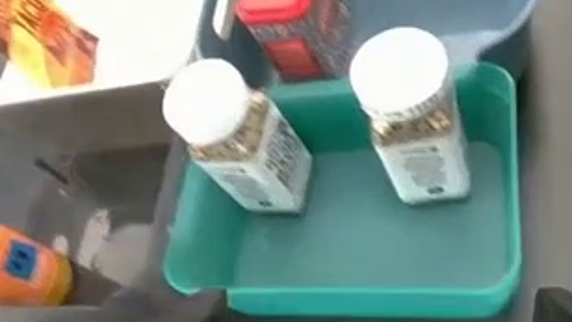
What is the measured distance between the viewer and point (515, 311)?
312 millimetres

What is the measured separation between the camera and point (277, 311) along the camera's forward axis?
348 millimetres

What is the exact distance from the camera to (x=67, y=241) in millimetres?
456

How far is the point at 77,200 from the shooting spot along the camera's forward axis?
47.2 cm

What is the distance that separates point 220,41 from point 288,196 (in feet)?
0.373

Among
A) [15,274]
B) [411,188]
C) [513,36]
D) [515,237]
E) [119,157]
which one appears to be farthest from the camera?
[119,157]

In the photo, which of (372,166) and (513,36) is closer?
(513,36)

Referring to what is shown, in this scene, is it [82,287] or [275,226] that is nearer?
[275,226]

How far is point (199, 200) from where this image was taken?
1.171ft

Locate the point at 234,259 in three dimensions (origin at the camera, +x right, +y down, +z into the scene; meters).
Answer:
(-0.032, 0.063, 0.384)

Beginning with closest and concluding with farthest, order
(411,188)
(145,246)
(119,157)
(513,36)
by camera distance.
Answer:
(513,36), (411,188), (145,246), (119,157)

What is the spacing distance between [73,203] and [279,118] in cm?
21.0

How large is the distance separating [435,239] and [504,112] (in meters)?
0.083

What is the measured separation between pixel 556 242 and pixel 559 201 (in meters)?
0.025

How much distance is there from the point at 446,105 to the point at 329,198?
4.89 inches

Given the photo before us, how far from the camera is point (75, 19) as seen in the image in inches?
20.22

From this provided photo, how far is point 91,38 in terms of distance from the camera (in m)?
0.530

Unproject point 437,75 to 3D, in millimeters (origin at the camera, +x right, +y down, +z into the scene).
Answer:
(69, -39, 273)

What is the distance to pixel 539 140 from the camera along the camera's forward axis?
13.97 inches

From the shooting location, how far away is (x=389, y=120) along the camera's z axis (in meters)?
0.282

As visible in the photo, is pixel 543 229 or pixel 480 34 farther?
pixel 480 34

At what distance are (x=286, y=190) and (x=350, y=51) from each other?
13.0 centimetres

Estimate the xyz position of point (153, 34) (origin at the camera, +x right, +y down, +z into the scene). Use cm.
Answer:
(-11.1, -10.6, 52.6)
